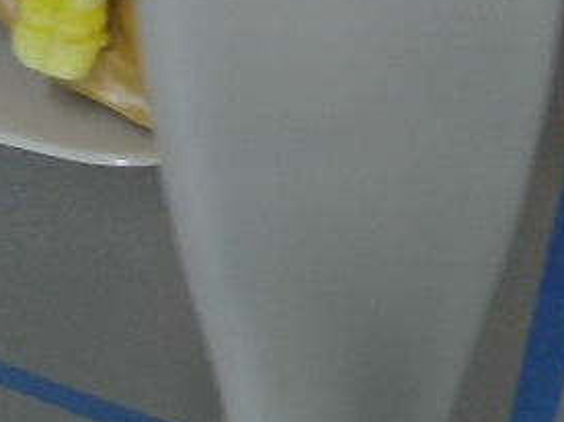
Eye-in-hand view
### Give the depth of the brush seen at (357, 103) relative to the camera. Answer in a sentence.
The depth is 10.9 cm.

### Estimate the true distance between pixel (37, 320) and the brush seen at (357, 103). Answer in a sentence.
I'd say 20.3 cm.

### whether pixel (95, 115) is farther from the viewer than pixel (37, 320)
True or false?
False.

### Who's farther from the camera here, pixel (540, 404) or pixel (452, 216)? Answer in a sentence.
It would be pixel (540, 404).

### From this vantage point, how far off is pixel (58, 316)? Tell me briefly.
Roughly 28.3 cm.

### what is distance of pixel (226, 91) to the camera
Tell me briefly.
Somewhere near 11.0 cm.

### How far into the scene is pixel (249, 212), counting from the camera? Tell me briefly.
11.4 cm or so.

